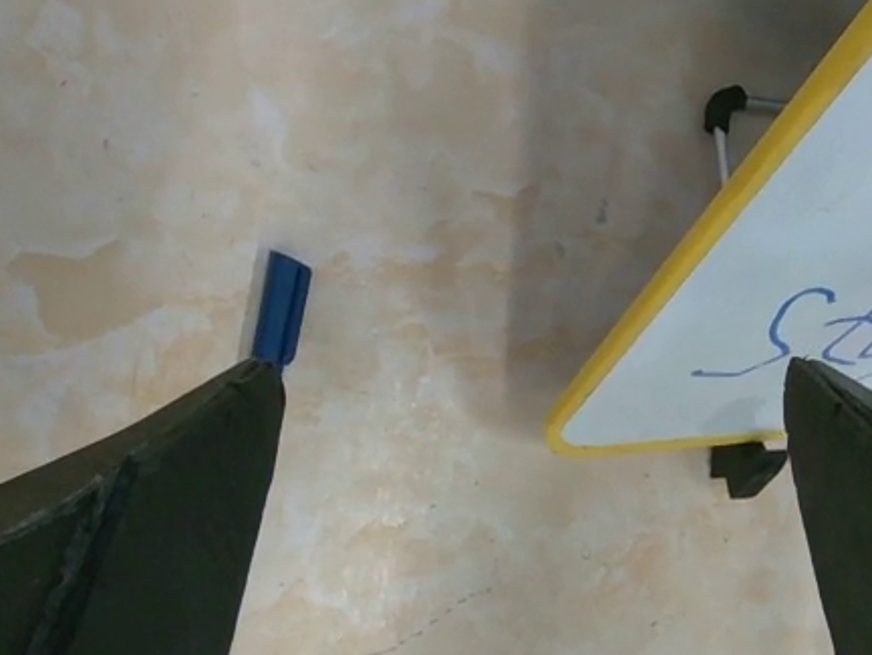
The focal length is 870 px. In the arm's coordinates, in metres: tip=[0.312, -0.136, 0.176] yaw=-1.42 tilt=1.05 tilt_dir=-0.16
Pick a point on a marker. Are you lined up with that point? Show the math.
Marker: pixel (284, 273)
Spot straight below the gripper: (294, 363)
Gap right in the image ≈ -0.007 m
Gap up in the image ≈ 0.029 m
Image right, in the arm's axes = (cos(yaw), sin(yaw)) = (cos(-1.42), sin(-1.42)) = (0.150, -0.989)
Image up, in the arm's axes = (-sin(yaw), cos(yaw)) = (0.989, 0.150)
Move = gap right · image right + gap up · image up = -0.007 · (0.150, -0.989) + 0.029 · (0.989, 0.150) = (0.028, 0.011) m
New position = tip + move = (0.312, -0.136) + (0.028, 0.011) = (0.340, -0.125) m
Distance to move = √(0.028² + 0.011²) = 0.030 m
Lined up (within 0.02 m)? 0.030 ≥ 0.02, so no
